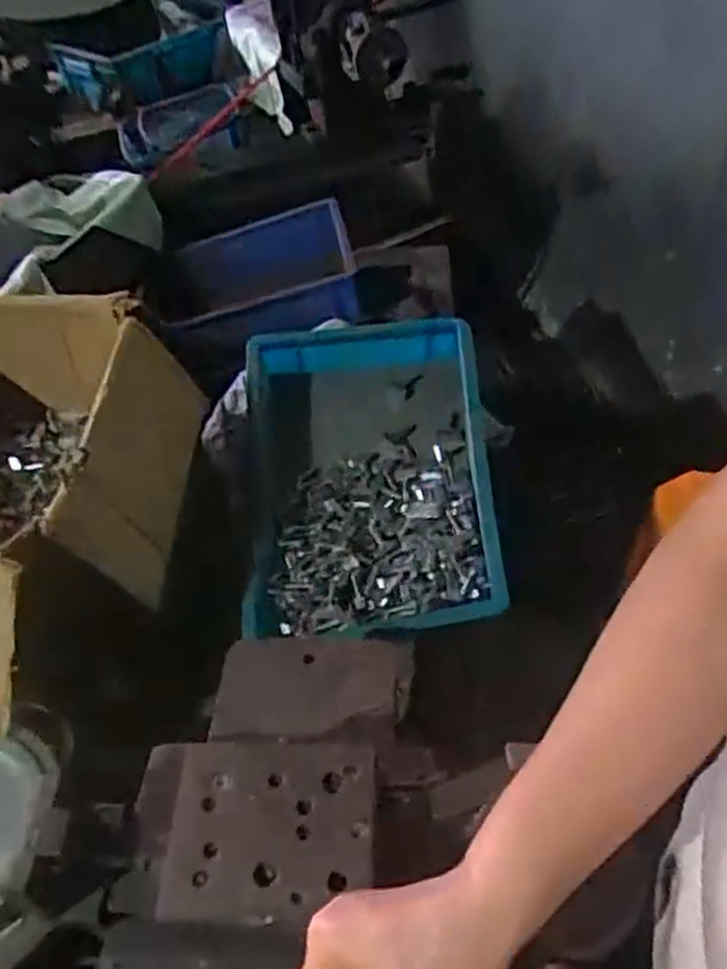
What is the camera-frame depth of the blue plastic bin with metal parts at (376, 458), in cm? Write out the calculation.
Edge pixels: (382, 324), (382, 632)
Real size across the view: about 32.0 cm
Size in pixels = 632 - 324 = 308 px
Focal length: about 820 px
Distance from the camera = focal length * real size / size in pixels = 820 * 32.0 / 308 = 85.2 cm
